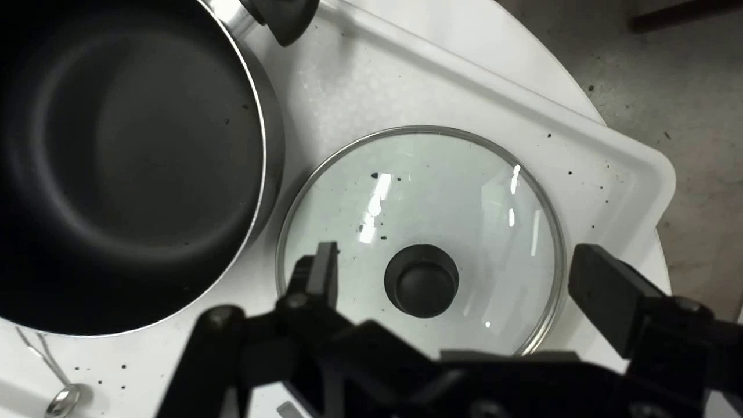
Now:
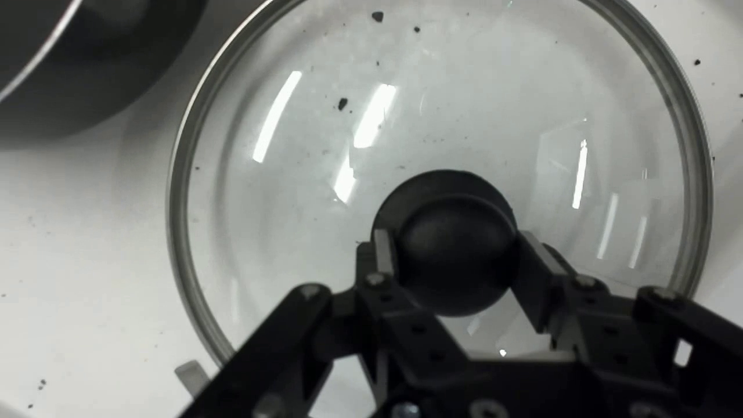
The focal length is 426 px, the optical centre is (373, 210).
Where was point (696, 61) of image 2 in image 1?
[569, 172]
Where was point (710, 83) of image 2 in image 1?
[581, 183]
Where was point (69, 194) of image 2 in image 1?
[200, 307]
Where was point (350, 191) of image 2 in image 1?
[375, 279]
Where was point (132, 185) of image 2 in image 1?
[239, 296]
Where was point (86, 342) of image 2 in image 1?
hidden
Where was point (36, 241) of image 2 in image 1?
[182, 339]
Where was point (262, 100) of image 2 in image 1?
[313, 233]
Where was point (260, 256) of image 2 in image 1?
hidden
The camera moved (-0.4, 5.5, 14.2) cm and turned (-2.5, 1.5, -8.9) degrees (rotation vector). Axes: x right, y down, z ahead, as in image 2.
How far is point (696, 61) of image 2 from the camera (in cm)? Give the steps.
Match in image 1: (569, 172)
Lens distortion: small
With the camera's turn undone = (569, 172) rotated by (2.5, -1.5, 8.9) degrees = (561, 184)
Parallax in x = 561 - 696 = -135 px
Pixels from centre = 561 - 373 = 188 px
Depth = (focal length * move right - pixels from centre * move ahead) / parallax = (426 * (-0.4) - 188 * 14.2) / (-135) = (-170.4 - 2669.6) / (-135) = -2840 / (-135) = 21.0 cm
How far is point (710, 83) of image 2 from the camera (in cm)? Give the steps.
Match in image 1: (581, 183)
Lens distortion: small
With the camera's turn undone = (581, 183) rotated by (2.5, -1.5, 8.9) degrees = (571, 196)
Parallax in x = 571 - 710 = -139 px
Pixels from centre = 571 - 373 = 198 px
Depth = (focal length * move right - pixels from centre * move ahead) / parallax = (426 * (-0.4) - 198 * 14.2) / (-139) = (-170.4 - 2811.6) / (-139) = -2982 / (-139) = 21.5 cm
